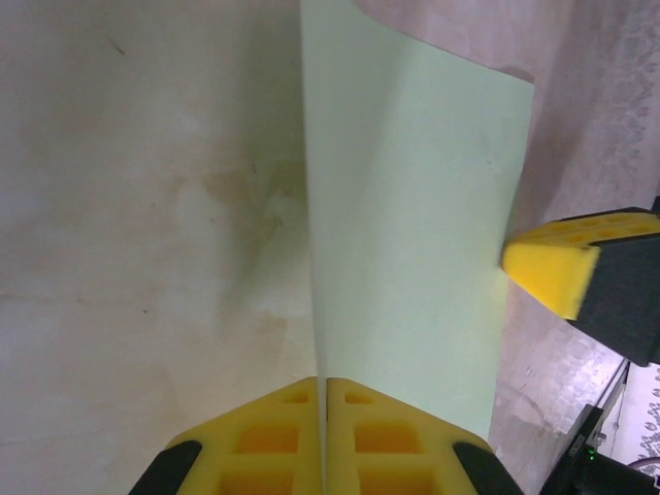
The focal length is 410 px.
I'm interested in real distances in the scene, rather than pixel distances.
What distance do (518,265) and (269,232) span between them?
137 millimetres

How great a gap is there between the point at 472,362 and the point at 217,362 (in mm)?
144

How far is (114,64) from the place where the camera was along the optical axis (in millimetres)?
67

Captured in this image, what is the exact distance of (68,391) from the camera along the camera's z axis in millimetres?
70

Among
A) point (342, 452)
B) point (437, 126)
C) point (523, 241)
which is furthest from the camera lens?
point (523, 241)

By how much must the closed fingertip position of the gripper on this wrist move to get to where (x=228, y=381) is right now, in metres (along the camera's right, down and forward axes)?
(-0.023, -0.004, 0.001)

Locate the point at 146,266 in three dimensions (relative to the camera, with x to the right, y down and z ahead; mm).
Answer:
(-33, 3, 76)

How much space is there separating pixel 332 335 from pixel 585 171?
24.7cm

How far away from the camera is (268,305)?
0.099 m

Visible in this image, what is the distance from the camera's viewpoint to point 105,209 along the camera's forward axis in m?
0.070

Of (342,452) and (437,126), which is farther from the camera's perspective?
(437,126)

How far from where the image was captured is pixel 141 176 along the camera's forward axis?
0.073 metres

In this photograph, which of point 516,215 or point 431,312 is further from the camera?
point 516,215

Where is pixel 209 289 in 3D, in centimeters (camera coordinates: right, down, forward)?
(-2.4, 0.8, 8.7)

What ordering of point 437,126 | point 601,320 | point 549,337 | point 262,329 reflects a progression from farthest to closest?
1. point 549,337
2. point 601,320
3. point 437,126
4. point 262,329

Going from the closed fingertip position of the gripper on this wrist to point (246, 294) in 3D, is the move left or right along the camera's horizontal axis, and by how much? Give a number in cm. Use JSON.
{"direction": "left", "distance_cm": 1.8}

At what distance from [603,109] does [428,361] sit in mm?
240

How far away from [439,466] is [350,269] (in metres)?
0.066

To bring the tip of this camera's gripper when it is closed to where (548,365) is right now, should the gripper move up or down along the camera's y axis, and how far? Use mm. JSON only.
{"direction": "down", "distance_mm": 50}

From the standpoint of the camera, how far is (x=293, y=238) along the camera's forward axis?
101 mm

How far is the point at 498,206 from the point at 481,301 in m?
0.044

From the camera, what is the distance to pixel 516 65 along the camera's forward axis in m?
0.171

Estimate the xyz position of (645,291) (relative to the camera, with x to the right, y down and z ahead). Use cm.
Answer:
(12.5, 1.6, 15.6)

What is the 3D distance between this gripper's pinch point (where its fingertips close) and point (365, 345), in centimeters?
3.9

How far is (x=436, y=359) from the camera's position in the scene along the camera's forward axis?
0.548 ft

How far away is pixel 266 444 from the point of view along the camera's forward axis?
7.3 centimetres

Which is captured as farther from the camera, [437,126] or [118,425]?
[437,126]
